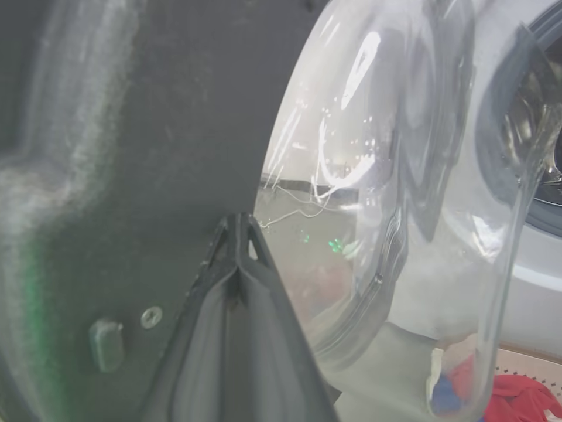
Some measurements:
<question>Estimate how far from the lens the spot at pixel x=541, y=369 is. Tell me briefly.</question>
<answer>Looks like 0.471 m.</answer>
<question>Estimate the camera's range to the spot at pixel x=547, y=366. Tell me briefly.</question>
<answer>It's about 0.465 m away.</answer>
<question>I want to know how far the spot at pixel x=543, y=365 is from the camera. Tell me briefly.</question>
<answer>Close to 0.467 m.</answer>
<question>Tell me the distance from the viewpoint to the spot at pixel x=521, y=275. Tell me briefly.</question>
<answer>I'd estimate 0.477 m.</answer>
<question>quick q: the spot at pixel x=534, y=344 farther from cam than the spot at pixel x=541, y=223? True or false?</question>
<answer>true</answer>
